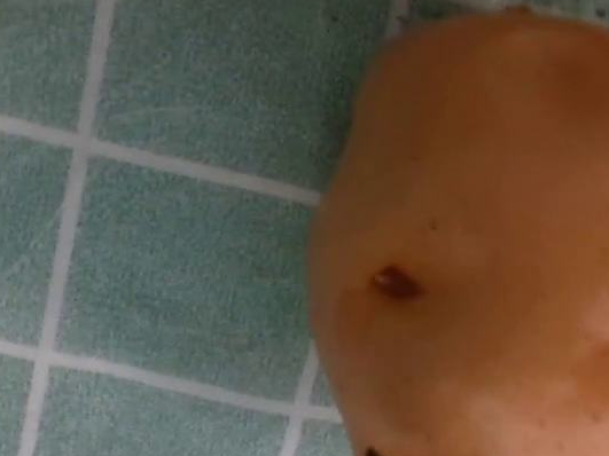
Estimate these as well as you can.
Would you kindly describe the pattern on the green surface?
It has pale whitish lines crossing each other to form a grid.
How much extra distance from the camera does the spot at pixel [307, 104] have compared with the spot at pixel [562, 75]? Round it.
~4 centimetres
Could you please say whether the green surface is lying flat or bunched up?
The part of the green surface in view appears to be lying flat.
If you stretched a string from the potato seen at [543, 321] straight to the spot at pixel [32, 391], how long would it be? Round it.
~10 centimetres
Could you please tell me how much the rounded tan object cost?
Sorry, I can't tell its price.
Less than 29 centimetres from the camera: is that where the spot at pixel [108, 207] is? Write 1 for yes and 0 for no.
1
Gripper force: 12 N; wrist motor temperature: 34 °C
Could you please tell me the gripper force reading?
It is 12 N.
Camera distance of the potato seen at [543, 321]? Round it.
~13 centimetres
